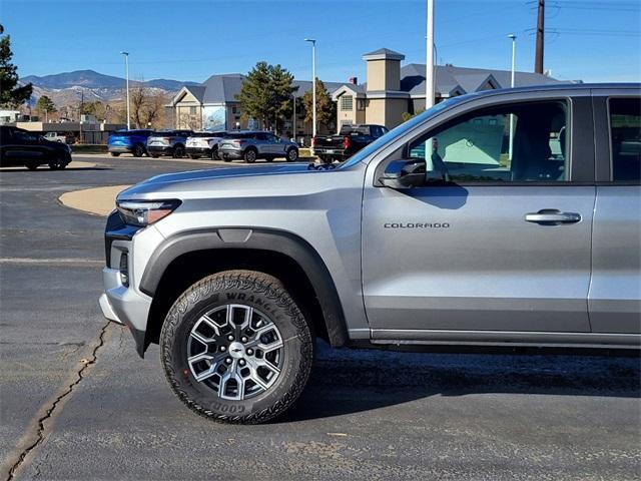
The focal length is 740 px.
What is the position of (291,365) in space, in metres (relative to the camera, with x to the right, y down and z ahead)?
(-0.17, 0.74, 4.37)

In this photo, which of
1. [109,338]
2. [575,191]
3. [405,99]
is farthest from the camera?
[405,99]

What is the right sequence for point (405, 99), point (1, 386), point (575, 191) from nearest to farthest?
point (575, 191) < point (1, 386) < point (405, 99)

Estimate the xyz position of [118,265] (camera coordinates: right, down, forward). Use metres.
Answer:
(-1.25, 0.15, 4.59)

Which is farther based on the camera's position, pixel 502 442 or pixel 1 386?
pixel 1 386

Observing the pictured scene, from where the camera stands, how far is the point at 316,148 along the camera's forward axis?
105ft

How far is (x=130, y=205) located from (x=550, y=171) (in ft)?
8.36

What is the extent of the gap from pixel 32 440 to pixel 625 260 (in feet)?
11.6

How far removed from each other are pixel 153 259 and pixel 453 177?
6.04 ft

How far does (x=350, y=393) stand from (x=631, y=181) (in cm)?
226

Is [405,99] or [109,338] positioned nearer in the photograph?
[109,338]

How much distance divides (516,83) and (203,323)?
68551 mm

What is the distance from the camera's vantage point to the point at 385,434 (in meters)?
4.38

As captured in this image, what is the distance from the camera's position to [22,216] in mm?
14602

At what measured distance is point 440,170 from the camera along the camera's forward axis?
446 centimetres

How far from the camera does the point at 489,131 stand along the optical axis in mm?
4613

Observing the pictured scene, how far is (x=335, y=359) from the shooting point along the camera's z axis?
19.2ft

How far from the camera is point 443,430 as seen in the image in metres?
4.44

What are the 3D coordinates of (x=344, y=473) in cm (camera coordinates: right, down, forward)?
(12, 122, 388)

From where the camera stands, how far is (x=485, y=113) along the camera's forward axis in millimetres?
4520

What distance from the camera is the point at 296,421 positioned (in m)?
4.57

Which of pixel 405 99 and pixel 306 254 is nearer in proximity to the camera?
pixel 306 254

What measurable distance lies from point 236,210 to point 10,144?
86.4 ft
